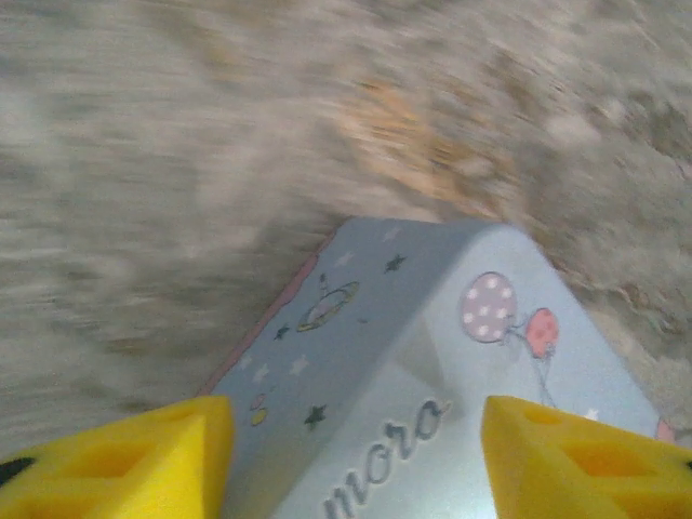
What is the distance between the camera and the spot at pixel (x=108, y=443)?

Roughly 71 millimetres.

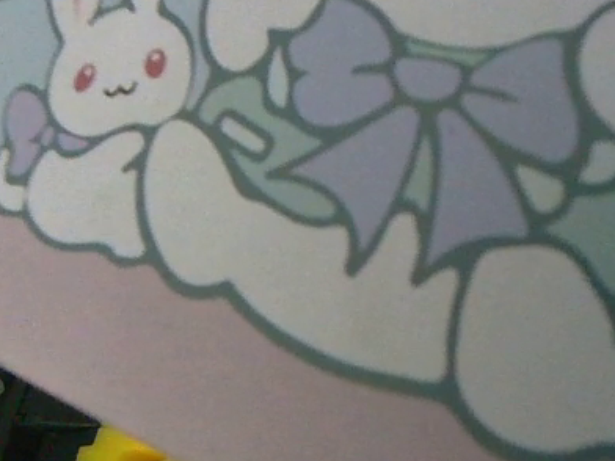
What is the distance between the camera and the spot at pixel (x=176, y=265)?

Roughly 68 millimetres.

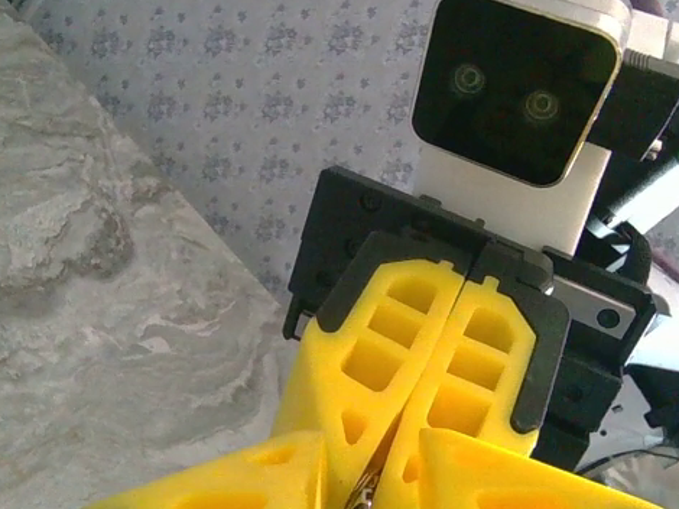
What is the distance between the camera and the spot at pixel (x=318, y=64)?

Roughly 739 millimetres.

